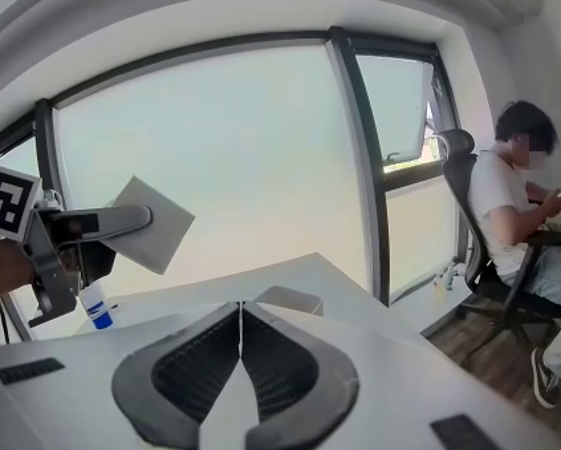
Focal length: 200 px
Is the surface at (299, 294) or is the surface at (248, 262) the farther one from the camera?
(a) the surface at (248, 262)
(b) the surface at (299, 294)
a
How far are the surface at (413, 109) and the surface at (368, 129) from each other?
(a) 160 inches
(b) 30 inches
(c) 52 inches
(d) 92 inches
b
Is the camera closer to the surface at (153, 97) than to the surface at (413, 109)?
(a) Yes
(b) No
a
Compute the depth of the surface at (368, 129) in camera coordinates.
(a) 19 inches
(b) 71 inches
(c) 37 inches
c
Say the depth of the surface at (288, 25).
(a) 15 inches
(b) 29 inches
b
I'd like the distance from the camera to the surface at (287, 171).
(a) 74 inches
(b) 39 inches
b
Now find how far the surface at (287, 171) is from the surface at (288, 25).
(a) 58 inches
(b) 15 inches
(c) 30 inches
(d) 8 inches
c
Estimate the real-world distance between the surface at (248, 262) and the surface at (299, 294).
(a) 26 inches
(b) 3 inches
(c) 13 inches
(d) 6 inches
a
